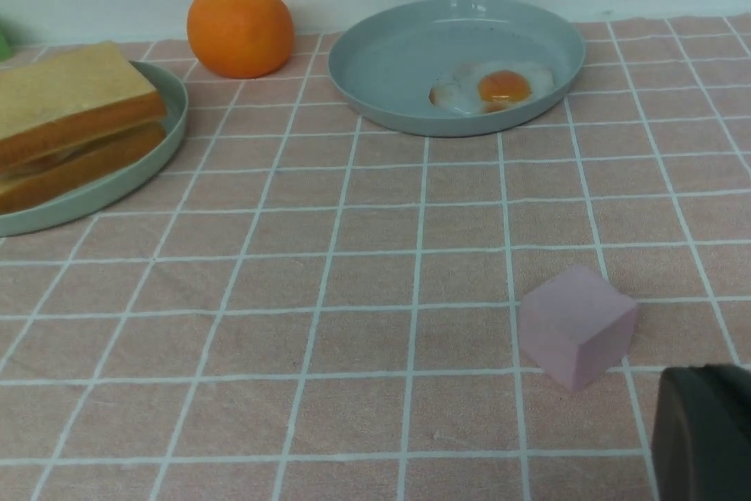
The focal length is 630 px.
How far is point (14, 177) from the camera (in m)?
0.370
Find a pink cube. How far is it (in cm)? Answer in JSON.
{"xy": [577, 323], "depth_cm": 25.1}
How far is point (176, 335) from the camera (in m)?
0.306
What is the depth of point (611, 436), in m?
0.256
